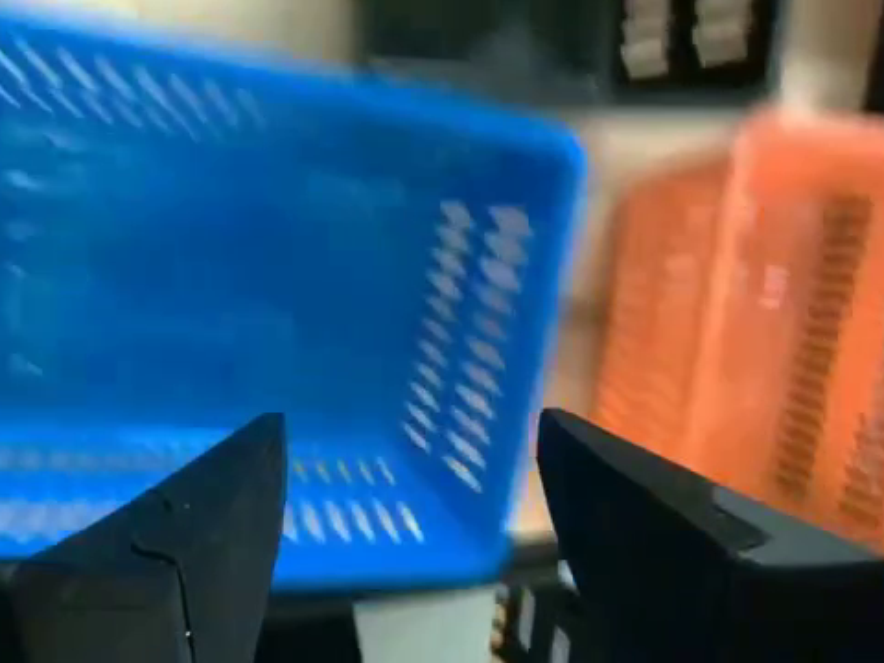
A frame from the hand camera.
**Question:** For the orange basket @ (748,350) to end up at the blue basket @ (196,314), does it shift right or left? Return JSON.
**Answer:** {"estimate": "left"}

**Question:** After the gripper moves 28 cm in its pointing direction, are the fingertips short of the point level with the orange basket @ (748,350)? Return JSON.
**Answer:** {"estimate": false}

**Question:** Moving the gripper 20 cm ahead, are its fingertips carried past the blue basket @ (196,314)? Return JSON.
**Answer:** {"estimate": true}

